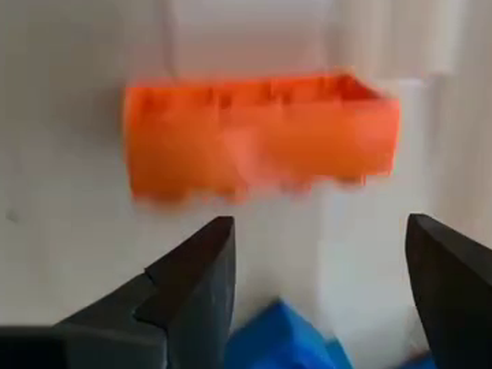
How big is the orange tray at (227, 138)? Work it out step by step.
Actual size ≈ 6.5 cm
Edges: (125, 146), (396, 129)
Size in pixels = √((396 − 125)² + (146 − 129)²) = 272 px
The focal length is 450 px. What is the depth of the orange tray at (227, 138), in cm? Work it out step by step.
Distance from the camera = focal length × actual size ÷ size in pixels = 450 × 6.5 ÷ 272 = 10.8 cm
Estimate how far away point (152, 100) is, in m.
0.11
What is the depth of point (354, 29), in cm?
12.8
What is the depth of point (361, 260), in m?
0.17
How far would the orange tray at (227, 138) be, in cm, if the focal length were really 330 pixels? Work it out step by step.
Distance from the camera = focal length × actual size ÷ size in pixels = 330 × 6.5 ÷ 272 = 7.9 cm
